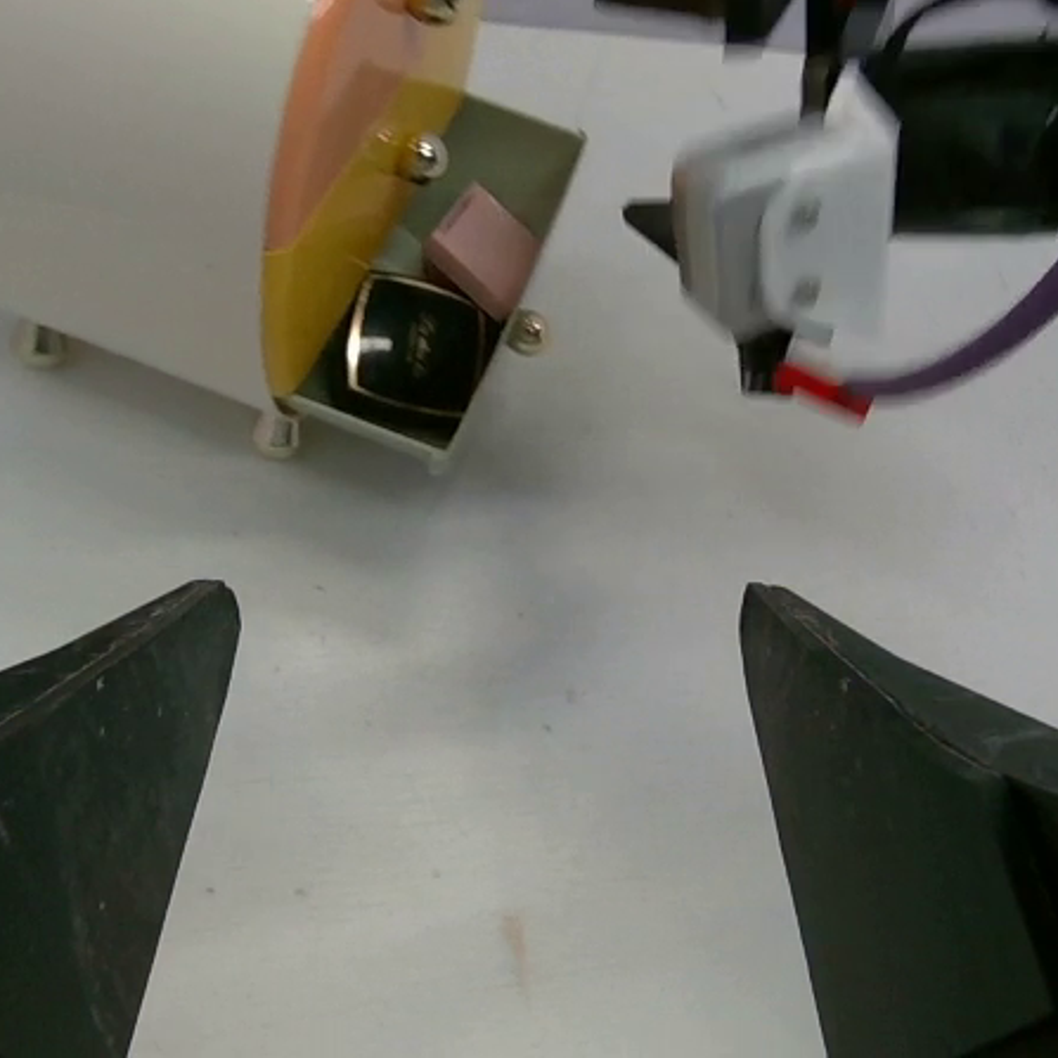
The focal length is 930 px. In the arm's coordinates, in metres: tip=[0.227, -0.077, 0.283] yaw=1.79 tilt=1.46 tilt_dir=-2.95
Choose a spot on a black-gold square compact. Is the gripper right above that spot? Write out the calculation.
Black-gold square compact: pixel (417, 346)
Where the gripper would land: (348, 893)
Gap right in the image ≈ 0.002 m
Gap up in the image ≈ 0.215 m
Image right, in the arm's axes = (cos(yaw), sin(yaw)) = (cos(1.79), sin(1.79)) = (-0.217, 0.976)
Image up, in the arm's axes = (-sin(yaw), cos(yaw)) = (-0.976, -0.217)
Move = gap right · image right + gap up · image up = 0.002 · (-0.217, 0.976) + 0.215 · (-0.976, -0.217) = (-0.210, -0.045) m
Target = tip + move = (0.227, -0.077) + (-0.210, -0.045) = (0.017, -0.122) m
Distance to move = √((-0.210)² + (-0.045)²) = 0.215 m
Lined up (within 0.02 m)? 0.215 ≥ 0.02, so no
